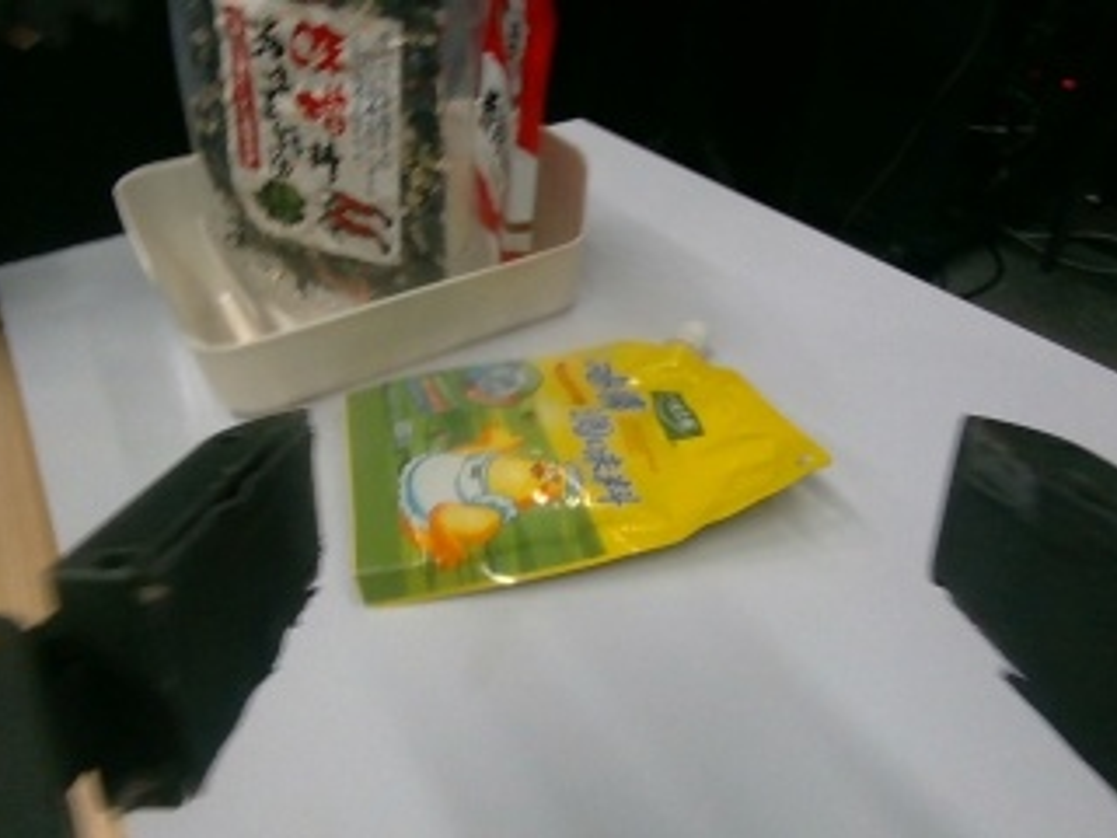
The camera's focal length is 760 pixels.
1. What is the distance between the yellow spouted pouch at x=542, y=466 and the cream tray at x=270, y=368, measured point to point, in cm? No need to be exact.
Approx. 14 cm
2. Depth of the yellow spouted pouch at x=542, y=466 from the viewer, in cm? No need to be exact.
Approx. 33 cm
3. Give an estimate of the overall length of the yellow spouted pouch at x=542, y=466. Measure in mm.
Approx. 198 mm
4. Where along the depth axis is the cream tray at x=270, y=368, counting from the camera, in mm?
Approx. 367 mm
